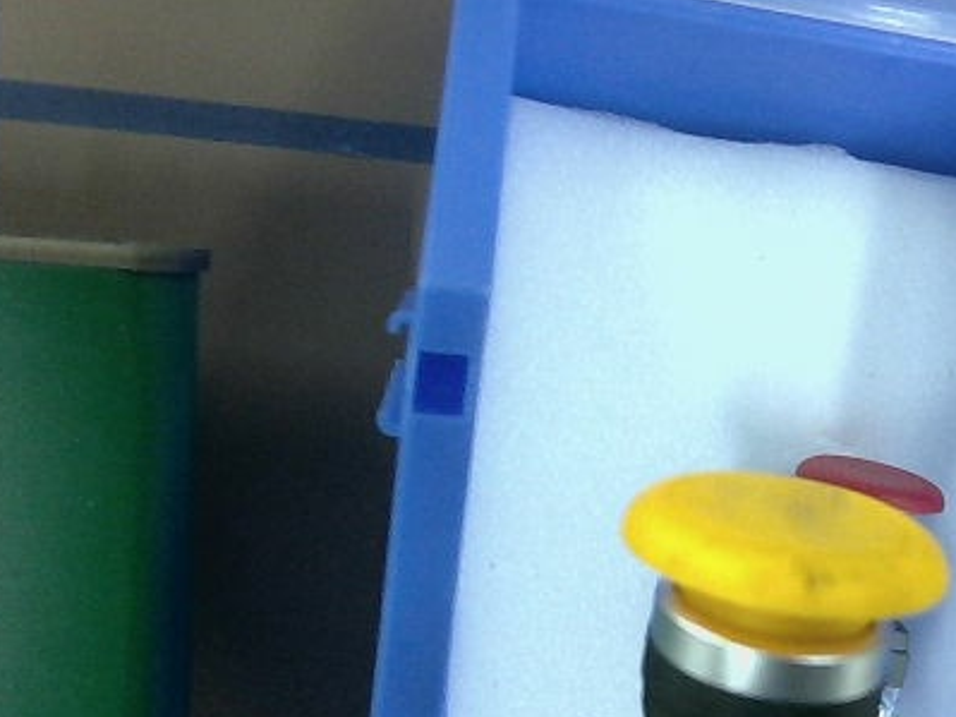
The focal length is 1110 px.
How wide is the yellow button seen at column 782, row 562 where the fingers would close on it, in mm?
44 mm

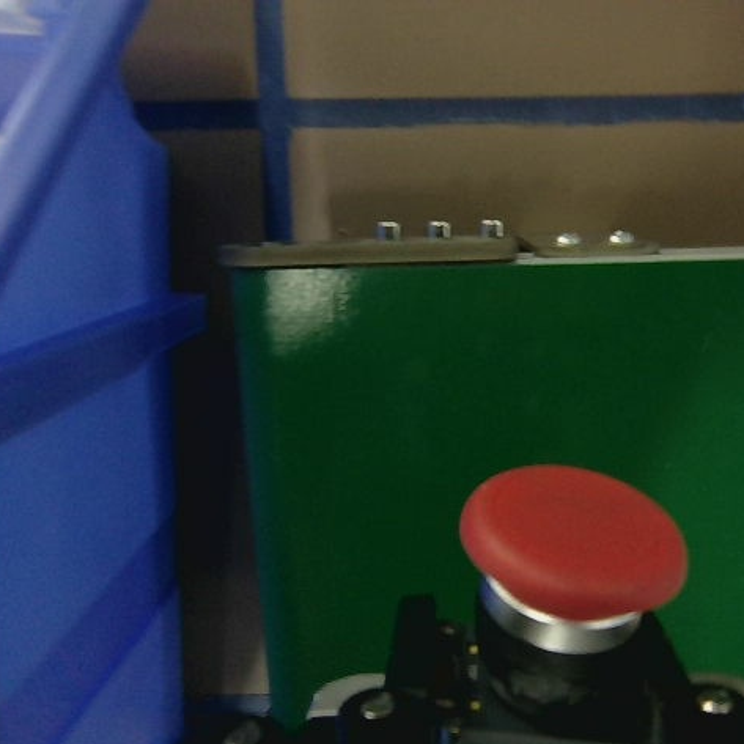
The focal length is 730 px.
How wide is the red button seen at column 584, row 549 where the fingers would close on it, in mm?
40 mm

